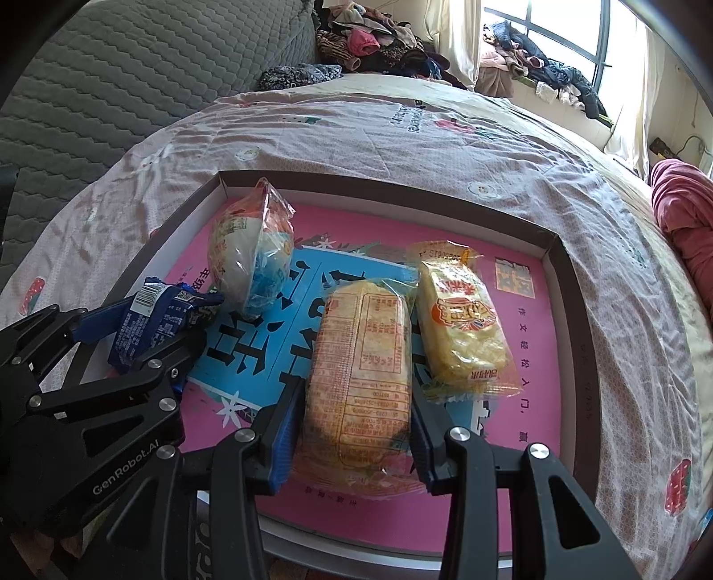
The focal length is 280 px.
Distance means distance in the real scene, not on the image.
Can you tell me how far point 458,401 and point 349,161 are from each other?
0.799 feet

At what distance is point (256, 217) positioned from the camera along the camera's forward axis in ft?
0.43

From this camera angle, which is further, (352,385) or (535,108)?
(535,108)

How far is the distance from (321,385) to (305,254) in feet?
0.35

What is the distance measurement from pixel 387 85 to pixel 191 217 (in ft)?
2.96

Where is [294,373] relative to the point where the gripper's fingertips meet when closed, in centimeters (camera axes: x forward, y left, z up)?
(0.4, 3.1, 0.5)

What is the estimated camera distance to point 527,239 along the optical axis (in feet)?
0.58

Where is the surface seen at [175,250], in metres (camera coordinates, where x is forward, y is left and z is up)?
(0.176, 0.139, 0.046)

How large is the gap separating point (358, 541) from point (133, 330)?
0.16m

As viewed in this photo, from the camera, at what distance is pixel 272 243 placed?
133 millimetres

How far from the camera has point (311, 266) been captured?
0.571 feet

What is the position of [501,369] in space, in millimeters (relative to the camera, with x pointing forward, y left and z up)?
(111, -67, -27)

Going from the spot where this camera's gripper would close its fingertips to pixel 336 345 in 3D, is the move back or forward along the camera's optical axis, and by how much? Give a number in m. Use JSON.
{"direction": "back", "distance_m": 0.023}

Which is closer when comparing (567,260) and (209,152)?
(567,260)

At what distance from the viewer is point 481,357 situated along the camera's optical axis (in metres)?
0.11

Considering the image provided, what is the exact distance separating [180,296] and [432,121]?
460mm

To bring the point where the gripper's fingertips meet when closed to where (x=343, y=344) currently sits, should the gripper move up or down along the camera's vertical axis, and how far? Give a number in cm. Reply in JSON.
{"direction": "up", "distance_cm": 2.3}

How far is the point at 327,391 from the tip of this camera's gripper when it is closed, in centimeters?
3.7

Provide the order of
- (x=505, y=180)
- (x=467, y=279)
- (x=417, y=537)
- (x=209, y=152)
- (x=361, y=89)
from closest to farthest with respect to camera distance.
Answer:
(x=417, y=537), (x=467, y=279), (x=505, y=180), (x=209, y=152), (x=361, y=89)

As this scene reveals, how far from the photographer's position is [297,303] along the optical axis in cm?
15.7

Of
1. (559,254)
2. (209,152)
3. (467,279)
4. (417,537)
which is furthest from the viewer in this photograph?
(209,152)

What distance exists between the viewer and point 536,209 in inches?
8.59

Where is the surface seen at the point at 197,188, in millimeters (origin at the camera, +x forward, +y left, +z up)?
(238, 169, 131)

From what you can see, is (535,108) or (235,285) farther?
(535,108)

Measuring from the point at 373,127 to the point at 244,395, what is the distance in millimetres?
364

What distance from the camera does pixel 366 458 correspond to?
83mm

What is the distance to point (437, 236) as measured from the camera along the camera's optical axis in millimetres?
192
